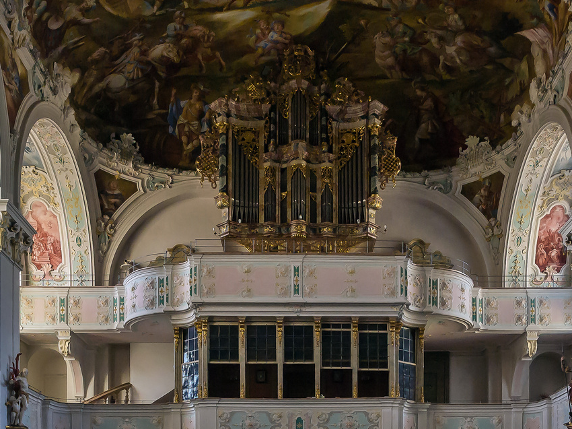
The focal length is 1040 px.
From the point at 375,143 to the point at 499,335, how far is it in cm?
649

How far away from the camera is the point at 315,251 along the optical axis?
1119 inches

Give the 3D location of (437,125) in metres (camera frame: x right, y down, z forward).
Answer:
(4.48, -2.63, 31.11)

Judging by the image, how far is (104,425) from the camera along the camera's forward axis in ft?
89.2

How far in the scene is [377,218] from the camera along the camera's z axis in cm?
3178

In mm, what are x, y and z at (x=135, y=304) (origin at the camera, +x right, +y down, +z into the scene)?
(-4054, 2432, 28111)

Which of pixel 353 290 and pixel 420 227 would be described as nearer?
pixel 353 290

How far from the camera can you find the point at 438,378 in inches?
1274

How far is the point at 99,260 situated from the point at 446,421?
11.3 metres

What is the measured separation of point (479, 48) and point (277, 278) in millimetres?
8154

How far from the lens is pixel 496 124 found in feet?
98.8

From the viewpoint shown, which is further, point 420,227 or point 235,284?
point 420,227

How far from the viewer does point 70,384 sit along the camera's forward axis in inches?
1200

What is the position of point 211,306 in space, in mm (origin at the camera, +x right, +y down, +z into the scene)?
(-1930, 2376, 27043)

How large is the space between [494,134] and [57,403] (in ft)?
47.2

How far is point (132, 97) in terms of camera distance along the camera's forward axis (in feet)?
98.6

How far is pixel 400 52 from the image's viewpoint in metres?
29.4

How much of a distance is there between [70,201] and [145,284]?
4.16 metres

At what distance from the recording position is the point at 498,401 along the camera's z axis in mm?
30548

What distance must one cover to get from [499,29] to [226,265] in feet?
30.3
